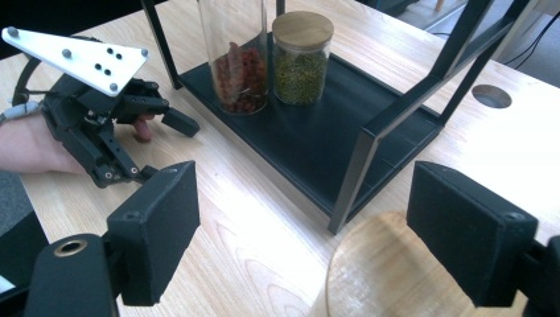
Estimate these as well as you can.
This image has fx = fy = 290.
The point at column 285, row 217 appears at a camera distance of 28.2 centimeters.
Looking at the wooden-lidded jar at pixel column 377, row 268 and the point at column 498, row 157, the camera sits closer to the wooden-lidded jar at pixel column 377, row 268.
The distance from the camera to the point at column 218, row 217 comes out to 28.3 centimeters.
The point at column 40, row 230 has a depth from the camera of 38.7 centimeters.
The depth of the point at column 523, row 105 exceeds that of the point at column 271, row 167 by 6.0 centimeters.
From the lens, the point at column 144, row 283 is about 6.6 centimeters away.
